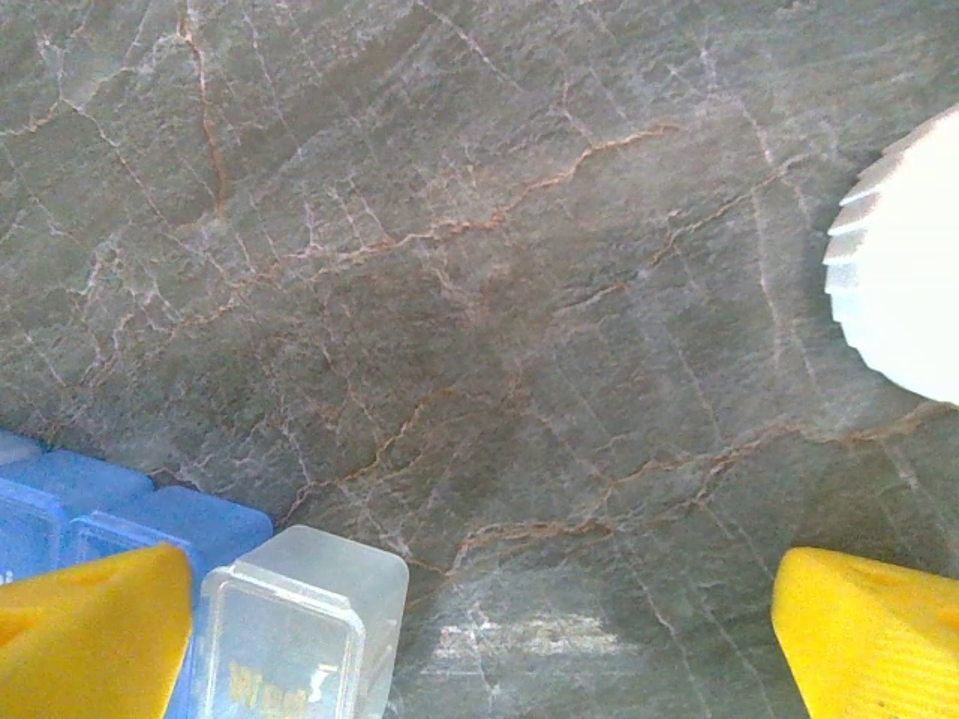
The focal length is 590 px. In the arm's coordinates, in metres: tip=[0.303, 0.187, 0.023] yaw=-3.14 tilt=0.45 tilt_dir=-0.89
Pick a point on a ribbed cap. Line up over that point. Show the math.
Ribbed cap: at (908, 276)
Spot straight below the gripper: (505, 547)
Gap right in the image ≈ 0.054 m
Gap up in the image ≈ 0.046 m
Image right, in the arm's axes = (cos(yaw), sin(yaw)) = (cos(-3.14), sin(-3.14)) = (-1.000, -0.002)
Image up, in the arm's axes = (-sin(yaw), cos(yaw)) = (0.002, -1.000)
Move = gap right × image right + gap up × image up = 0.054 × (-1.000, -0.002) + 0.046 × (0.002, -1.000) = (-0.054, -0.046) m
New position = tip + move = (0.303, 0.187) + (-0.054, -0.046) = (0.249, 0.141) m
Length of the move = √((-0.054)² + (-0.046)²) = 0.071 m
Lined up already (within 0.02 m)? 0.071 ≥ 0.02, so no
